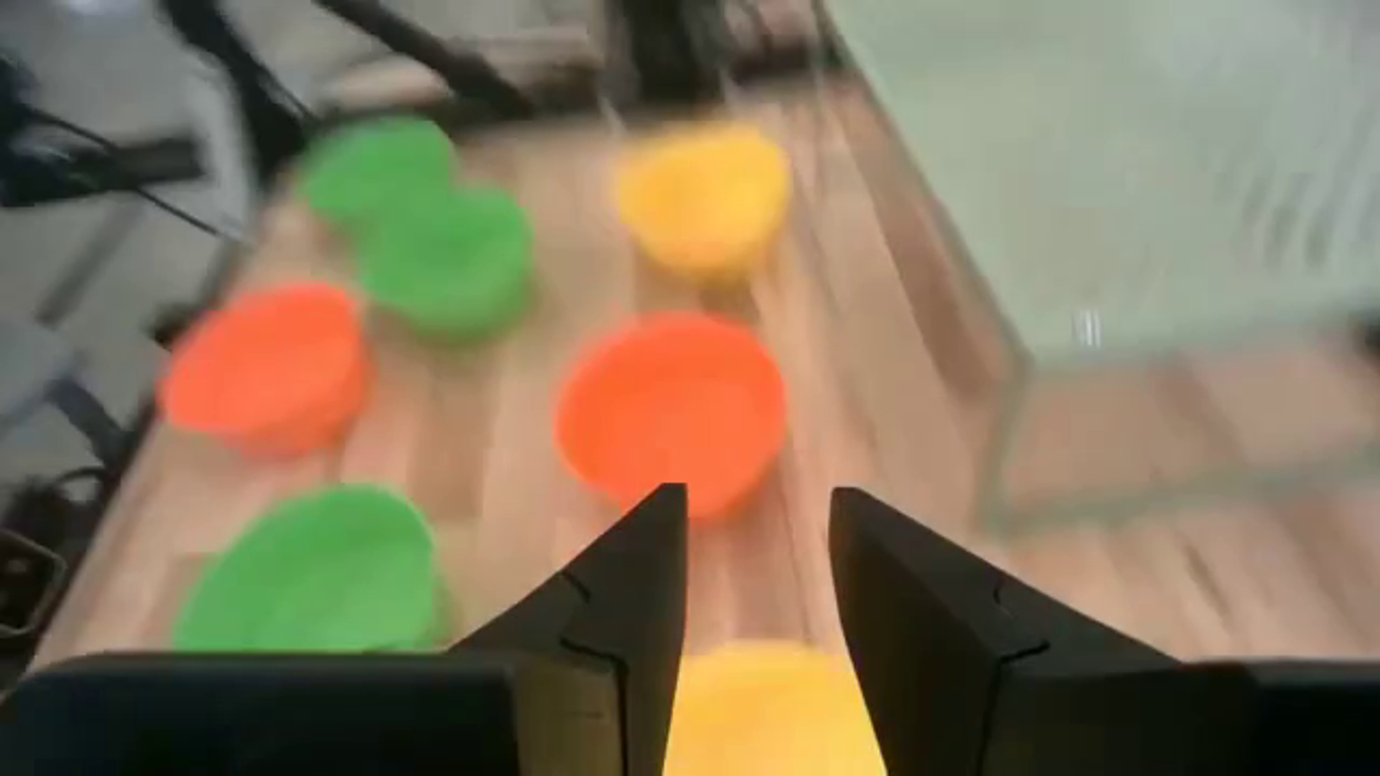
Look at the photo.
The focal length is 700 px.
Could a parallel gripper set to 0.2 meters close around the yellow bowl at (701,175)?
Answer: Yes.
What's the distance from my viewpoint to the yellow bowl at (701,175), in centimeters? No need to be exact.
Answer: About 52 centimeters.
